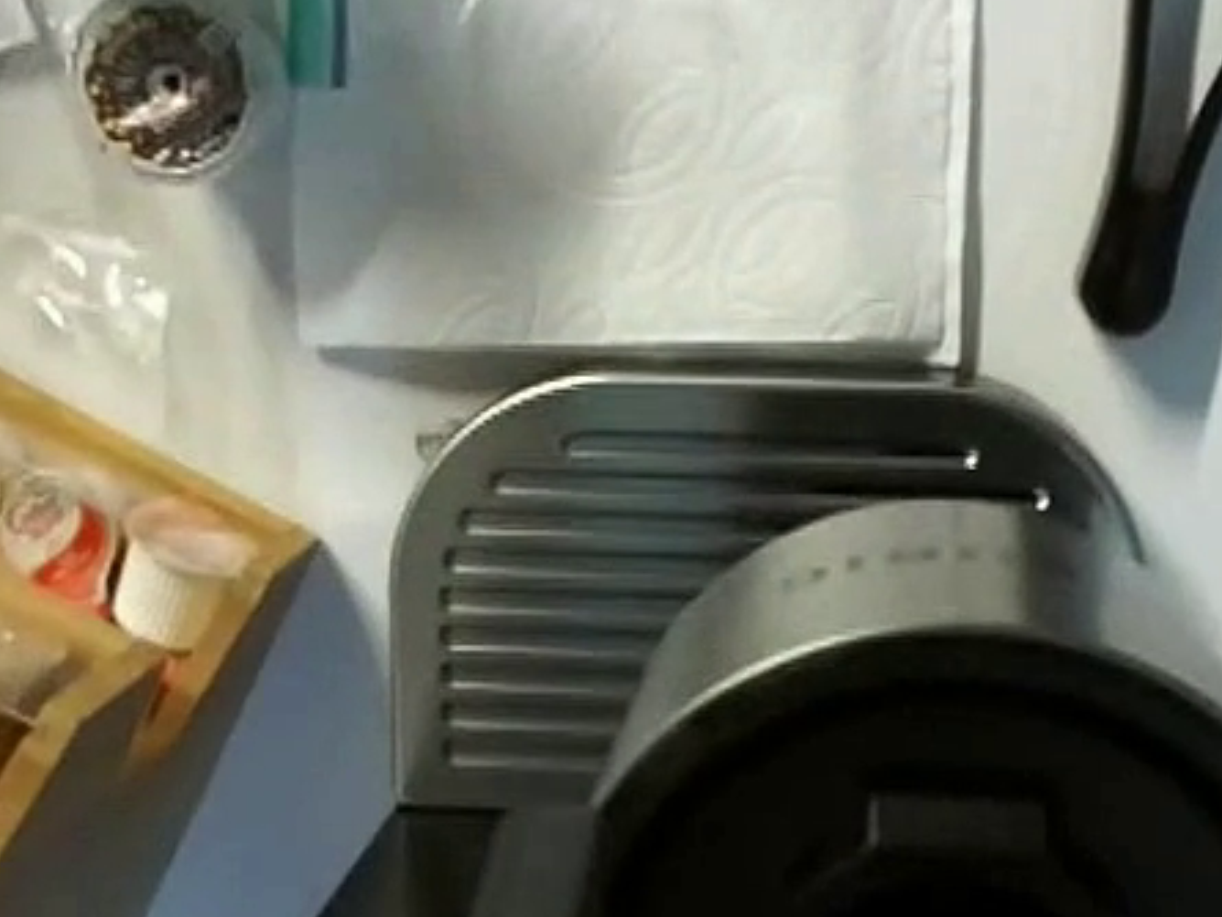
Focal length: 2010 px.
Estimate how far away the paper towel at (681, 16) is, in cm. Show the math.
True size ≈ 15.7 cm
Opposite edges: (351, 13), (974, 19)
Size in pixels = √((974 − 351)² + (19 − 13)²) = 623 px
Depth = focal length × true size ÷ size in pixels = 2010 × 15.7 ÷ 623 = 50.7 cm
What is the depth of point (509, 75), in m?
0.513
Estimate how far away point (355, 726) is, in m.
0.570
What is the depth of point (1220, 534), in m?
0.550
